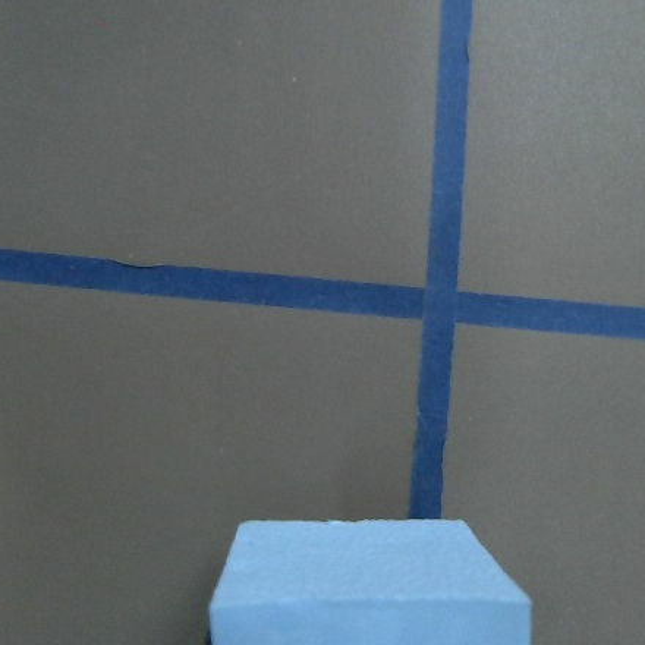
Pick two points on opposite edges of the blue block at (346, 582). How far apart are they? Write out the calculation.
Actual span ≈ 5.8 cm
Edge pixels: (219, 582), (513, 582)
Span in pixels = 513 − 219 = 294 px
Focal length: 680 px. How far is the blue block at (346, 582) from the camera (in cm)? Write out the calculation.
Distance from the camera = focal length × actual span ÷ span in pixels = 680 × 5.8 ÷ 294 = 13.4 cm
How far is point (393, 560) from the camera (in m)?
0.142
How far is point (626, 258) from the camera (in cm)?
21.0
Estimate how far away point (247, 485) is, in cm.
20.6
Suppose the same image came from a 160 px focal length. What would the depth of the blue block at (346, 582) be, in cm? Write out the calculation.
Distance from the camera = focal length × actual span ÷ span in pixels = 160 × 5.8 ÷ 294 = 3.2 cm
